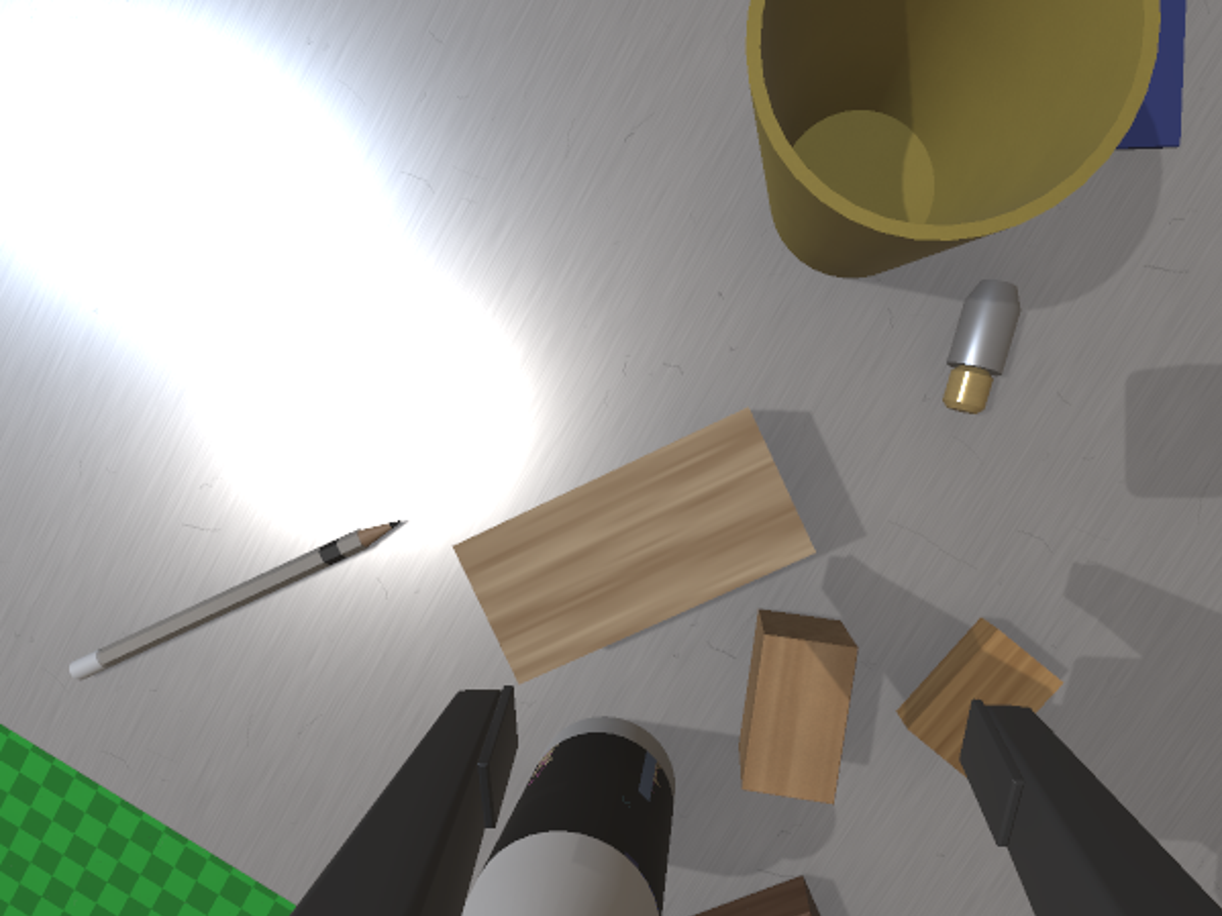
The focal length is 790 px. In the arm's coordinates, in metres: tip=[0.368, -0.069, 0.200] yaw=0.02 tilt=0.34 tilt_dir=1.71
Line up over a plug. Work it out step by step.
Plug: at (982, 343)
Spot straight below the gripper: (727, 584)
Gap right in the image ≈ 0.079 m
Gap up in the image ≈ 0.073 m
Image right, in the arm's axes = (cos(yaw), sin(yaw)) = (cos(0.02), sin(0.02)) = (1.000, 0.020)
Image up, in the arm's axes = (-sin(yaw), cos(yaw)) = (-0.020, 1.000)
Move = gap right * image right + gap up * image up = 0.079 * (1.000, 0.020) + 0.073 * (-0.020, 1.000) = (0.078, 0.075) m
Goal = tip + move = (0.368, -0.069) + (0.078, 0.075) = (0.446, 0.006) m
Distance to move = sqrt(0.078^2 + 0.075^2) = 0.108 m
Lined up before moving (within 0.02 m)? 0.108 >= 0.02, so no
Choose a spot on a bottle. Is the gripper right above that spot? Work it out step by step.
Bottle: at (576, 863)
Spot straight below the gripper: (727, 584)
Gap right in the image ≈ -0.035 m
Gap up in the image ≈ -0.059 m
Image right, in the arm's axes = (cos(yaw), sin(yaw)) = (cos(0.02), sin(0.02)) = (1.000, 0.020)
Image up, in the arm's axes = (-sin(yaw), cos(yaw)) = (-0.020, 1.000)
Move = gap right * image right + gap up * image up = -0.035 * (1.000, 0.020) + (-0.059) * (-0.020, 1.000) = (-0.034, -0.060) m
Goal = tip + move = (0.368, -0.069) + (-0.034, -0.060) = (0.334, -0.129) m
Distance to move = sqrt((-0.034)^2 + (-0.060)^2) = 0.069 m
Lined up (within 0.02 m)? 0.069 >= 0.02, so no
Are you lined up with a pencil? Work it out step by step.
Pencil: at (229, 600)
Spot straight below the gripper: (727, 584)
Gap right in the image ≈ -0.178 m
Gap up in the image ≈ -0.019 m
Image right, in the arm's axes = (cos(yaw), sin(yaw)) = (cos(0.02), sin(0.02)) = (1.000, 0.020)
Image up, in the arm's axes = (-sin(yaw), cos(yaw)) = (-0.020, 1.000)
Move = gap right * image right + gap up * image up = -0.178 * (1.000, 0.020) + (-0.019) * (-0.020, 1.000) = (-0.178, -0.023) m
Goal = tip + move = (0.368, -0.069) + (-0.178, -0.023) = (0.190, -0.092) m
Distance to move = sqrt((-0.178)^2 + (-0.023)^2) = 0.179 m
Lined up (within 0.02 m)? 0.179 >= 0.02, so no
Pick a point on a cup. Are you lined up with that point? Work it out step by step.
Cup: at (935, 117)
Spot straight below the gripper: (727, 584)
Gap right in the image ≈ 0.062 m
Gap up in the image ≈ 0.143 m
Image right, in the arm's axes = (cos(yaw), sin(yaw)) = (cos(0.02), sin(0.02)) = (1.000, 0.020)
Image up, in the arm's axes = (-sin(yaw), cos(yaw)) = (-0.020, 1.000)
Move = gap right * image right + gap up * image up = 0.062 * (1.000, 0.020) + 0.143 * (-0.020, 1.000) = (0.059, 0.144) m
Goal = tip + move = (0.368, -0.069) + (0.059, 0.144) = (0.427, 0.075) m
Distance to move = sqrt(0.059^2 + 0.144^2) = 0.156 m
Lined up (within 0.02 m)? 0.156 >= 0.02, so no
